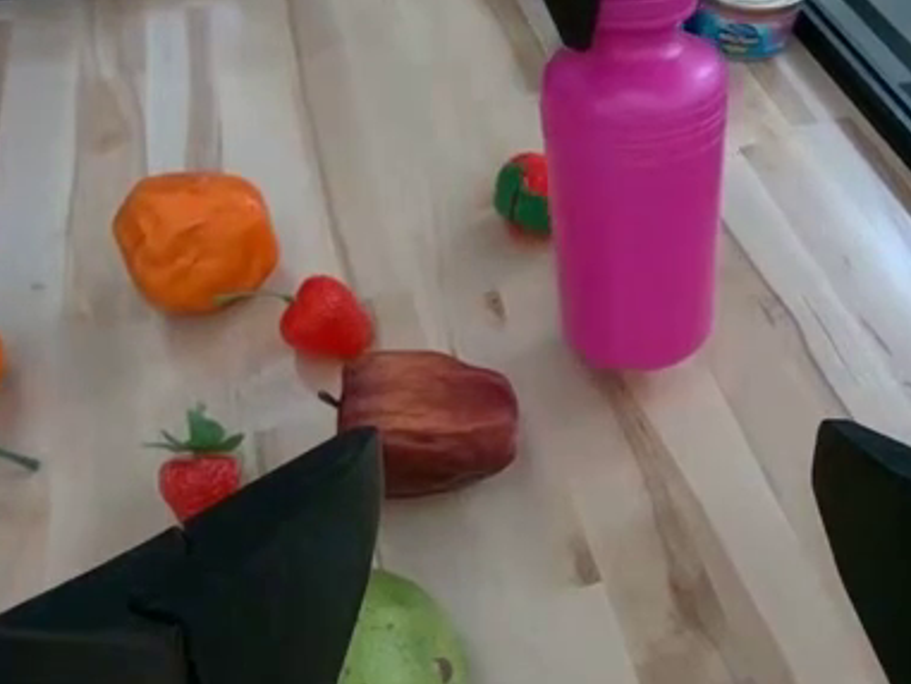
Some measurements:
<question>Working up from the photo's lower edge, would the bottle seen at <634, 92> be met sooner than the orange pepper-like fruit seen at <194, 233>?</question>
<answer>no</answer>
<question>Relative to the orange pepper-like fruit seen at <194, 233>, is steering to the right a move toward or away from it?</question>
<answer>away from</answer>
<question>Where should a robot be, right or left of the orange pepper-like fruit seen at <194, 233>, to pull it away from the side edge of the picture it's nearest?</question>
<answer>right</answer>
